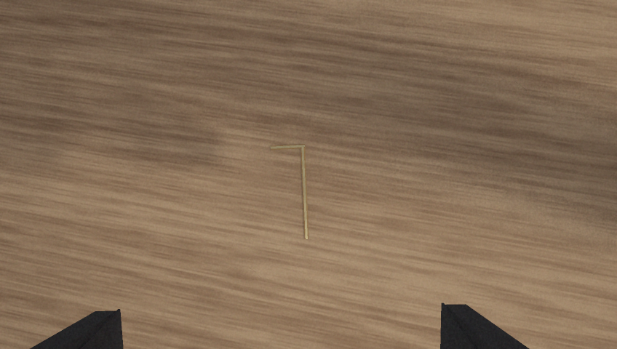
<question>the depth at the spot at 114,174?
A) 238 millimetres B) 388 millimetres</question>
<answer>B) 388 millimetres</answer>
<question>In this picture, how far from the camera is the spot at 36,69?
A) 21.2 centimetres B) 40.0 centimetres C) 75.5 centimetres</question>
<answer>B) 40.0 centimetres</answer>
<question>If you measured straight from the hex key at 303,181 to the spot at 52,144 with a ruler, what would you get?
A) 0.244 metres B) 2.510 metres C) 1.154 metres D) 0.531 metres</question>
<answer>A) 0.244 metres</answer>
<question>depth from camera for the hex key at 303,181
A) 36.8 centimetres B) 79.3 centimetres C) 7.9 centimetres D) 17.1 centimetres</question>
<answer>A) 36.8 centimetres</answer>
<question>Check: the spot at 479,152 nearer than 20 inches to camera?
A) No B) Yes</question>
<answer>B) Yes</answer>
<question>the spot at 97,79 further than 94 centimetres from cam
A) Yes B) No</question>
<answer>B) No</answer>
